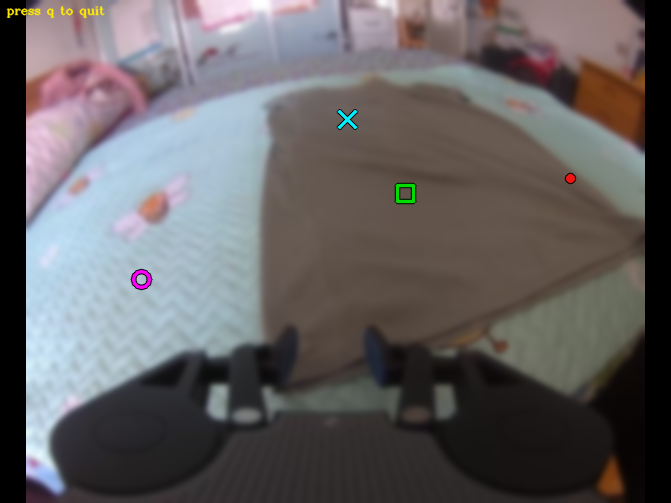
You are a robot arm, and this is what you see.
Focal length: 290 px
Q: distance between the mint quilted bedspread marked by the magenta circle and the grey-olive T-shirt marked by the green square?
29.0 centimetres

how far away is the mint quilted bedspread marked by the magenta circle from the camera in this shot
25.2 centimetres

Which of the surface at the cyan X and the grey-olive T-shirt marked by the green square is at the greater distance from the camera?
The surface at the cyan X

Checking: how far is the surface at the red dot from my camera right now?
29.6 centimetres

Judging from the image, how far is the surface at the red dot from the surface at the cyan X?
37.4 centimetres

